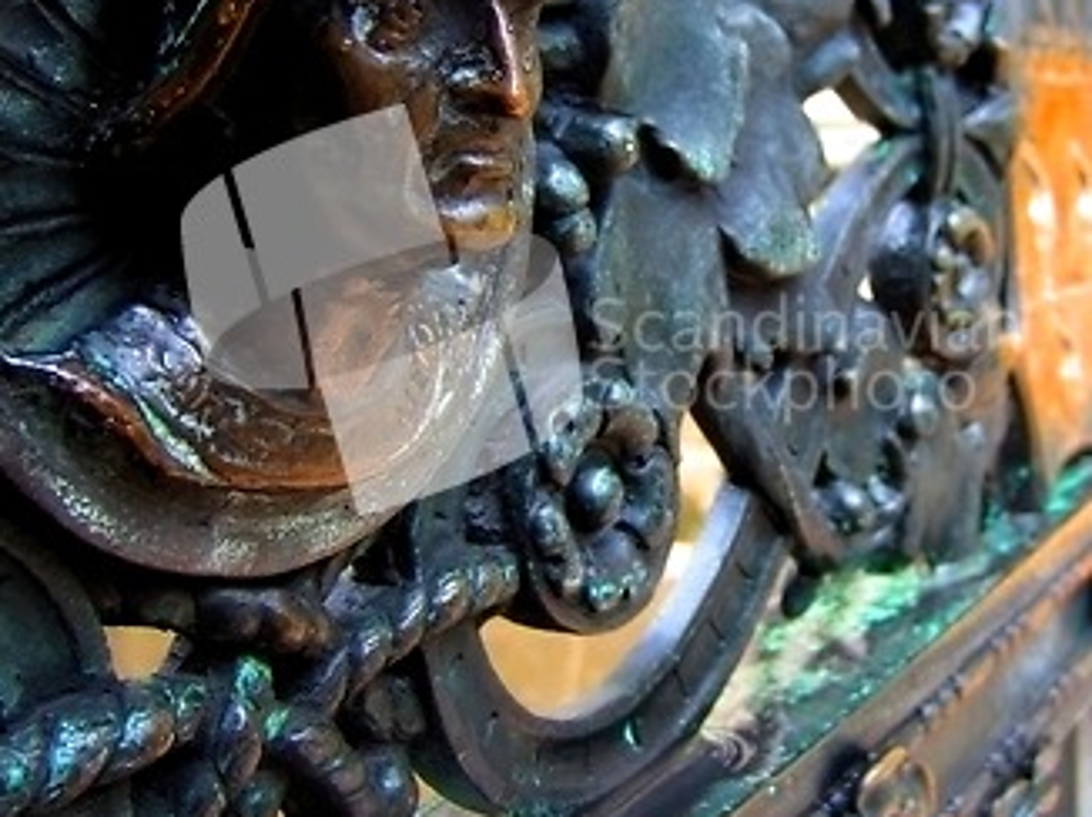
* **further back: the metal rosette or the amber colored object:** the amber colored object
